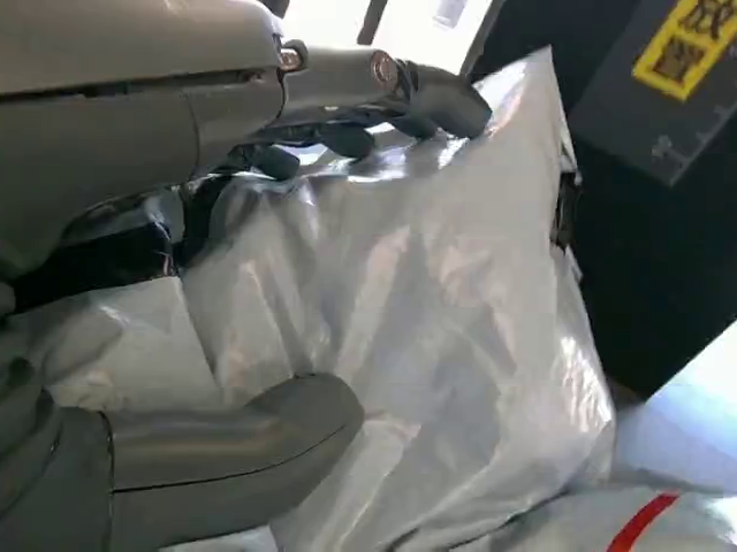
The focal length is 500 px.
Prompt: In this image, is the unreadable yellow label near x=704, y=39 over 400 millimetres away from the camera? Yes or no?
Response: No.

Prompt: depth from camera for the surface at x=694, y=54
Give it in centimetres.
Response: ~17 centimetres.

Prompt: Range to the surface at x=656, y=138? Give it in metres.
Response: ~0.19 metres.

